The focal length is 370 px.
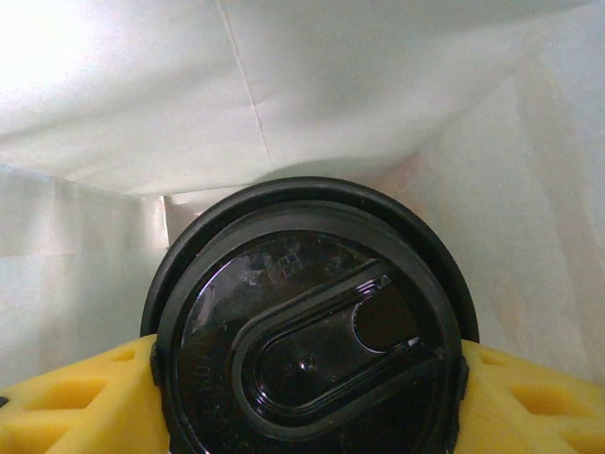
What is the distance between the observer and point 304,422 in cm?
7.9

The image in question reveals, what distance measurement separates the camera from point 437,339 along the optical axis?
0.265 feet

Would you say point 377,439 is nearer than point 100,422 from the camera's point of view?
No

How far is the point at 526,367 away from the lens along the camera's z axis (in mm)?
74

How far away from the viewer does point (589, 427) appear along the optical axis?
0.056 metres

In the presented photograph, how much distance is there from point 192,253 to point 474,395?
72 millimetres

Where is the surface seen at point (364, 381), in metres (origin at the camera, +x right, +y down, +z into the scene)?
(0.014, 0.034, 0.081)

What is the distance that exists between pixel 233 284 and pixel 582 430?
0.068 m

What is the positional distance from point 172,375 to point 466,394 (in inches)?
2.61

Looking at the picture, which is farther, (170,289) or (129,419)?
(170,289)

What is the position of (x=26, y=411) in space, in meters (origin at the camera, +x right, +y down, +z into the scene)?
(-0.045, 0.031, 0.060)

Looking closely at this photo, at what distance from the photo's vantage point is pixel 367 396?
0.079 m

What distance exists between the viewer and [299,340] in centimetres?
8.4

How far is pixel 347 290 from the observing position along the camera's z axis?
0.082 metres

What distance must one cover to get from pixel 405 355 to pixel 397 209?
35mm

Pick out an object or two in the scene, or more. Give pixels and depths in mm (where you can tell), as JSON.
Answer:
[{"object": "white paper bag", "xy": [284, 85]}, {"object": "takeout coffee", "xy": [307, 331], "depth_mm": 84}]

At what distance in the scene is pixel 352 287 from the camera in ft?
0.269
